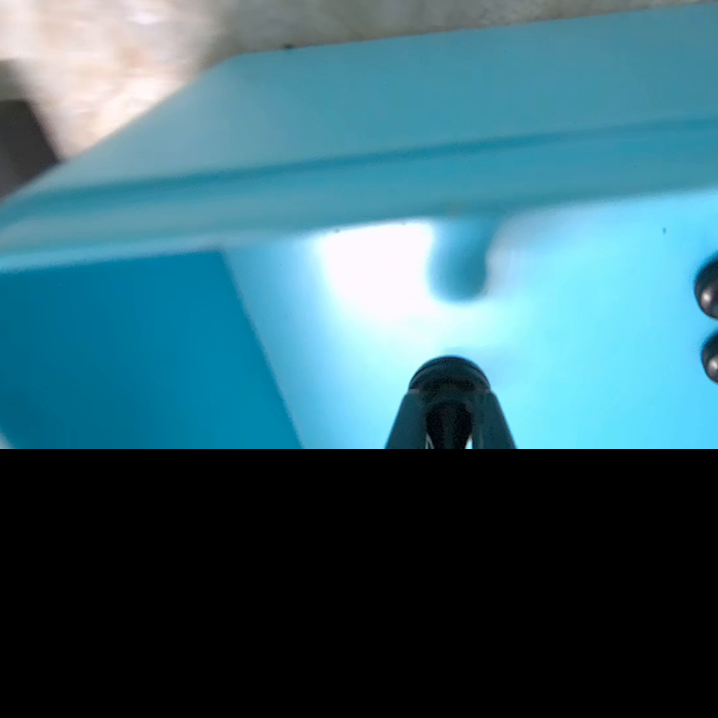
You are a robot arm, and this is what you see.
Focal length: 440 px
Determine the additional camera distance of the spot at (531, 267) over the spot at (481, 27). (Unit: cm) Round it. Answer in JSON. {"result_cm": 3}
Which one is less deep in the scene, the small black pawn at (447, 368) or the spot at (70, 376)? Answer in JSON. {"result": "spot at (70, 376)"}
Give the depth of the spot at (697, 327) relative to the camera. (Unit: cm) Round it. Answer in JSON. {"result_cm": 11}
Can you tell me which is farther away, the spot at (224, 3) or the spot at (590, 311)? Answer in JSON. {"result": "spot at (590, 311)"}
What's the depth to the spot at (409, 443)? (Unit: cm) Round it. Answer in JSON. {"result_cm": 8}
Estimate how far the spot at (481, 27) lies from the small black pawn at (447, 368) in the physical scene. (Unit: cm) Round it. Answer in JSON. {"result_cm": 7}
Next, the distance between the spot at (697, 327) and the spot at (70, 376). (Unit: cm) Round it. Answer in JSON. {"result_cm": 14}
